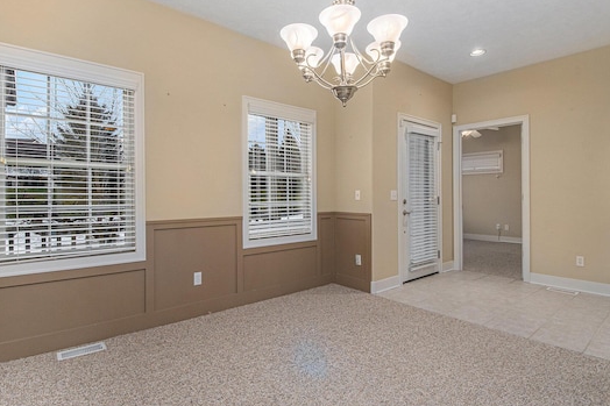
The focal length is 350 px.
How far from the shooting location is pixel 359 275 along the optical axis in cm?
431

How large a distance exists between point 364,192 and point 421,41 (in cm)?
179

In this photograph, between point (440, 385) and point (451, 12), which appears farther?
point (451, 12)

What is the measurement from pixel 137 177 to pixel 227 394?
1.87m

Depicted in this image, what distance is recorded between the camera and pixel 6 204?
2.44m

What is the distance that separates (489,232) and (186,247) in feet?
24.3

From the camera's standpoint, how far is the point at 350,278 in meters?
4.39

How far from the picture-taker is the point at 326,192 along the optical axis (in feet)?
14.7

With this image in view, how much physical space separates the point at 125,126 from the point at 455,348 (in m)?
3.18

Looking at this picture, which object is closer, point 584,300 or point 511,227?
point 584,300

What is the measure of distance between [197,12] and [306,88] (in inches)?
59.2

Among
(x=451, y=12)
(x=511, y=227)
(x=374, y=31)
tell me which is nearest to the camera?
(x=374, y=31)

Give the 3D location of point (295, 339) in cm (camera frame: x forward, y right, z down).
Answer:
(290, -8, 109)

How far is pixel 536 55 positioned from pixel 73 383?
545 centimetres

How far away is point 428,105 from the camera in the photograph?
4.92m

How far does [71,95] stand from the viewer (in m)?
2.68

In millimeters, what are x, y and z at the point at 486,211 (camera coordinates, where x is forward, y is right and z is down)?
(8378, 4258, 178)

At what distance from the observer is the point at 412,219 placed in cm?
472

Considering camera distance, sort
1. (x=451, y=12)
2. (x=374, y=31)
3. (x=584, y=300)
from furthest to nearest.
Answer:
1. (x=584, y=300)
2. (x=451, y=12)
3. (x=374, y=31)

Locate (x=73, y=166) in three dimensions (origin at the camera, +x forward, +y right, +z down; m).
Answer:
(2.69, -1.78, -0.28)

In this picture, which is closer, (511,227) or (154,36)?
(154,36)

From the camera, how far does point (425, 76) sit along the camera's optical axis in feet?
15.8

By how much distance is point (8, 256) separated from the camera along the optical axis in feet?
8.15
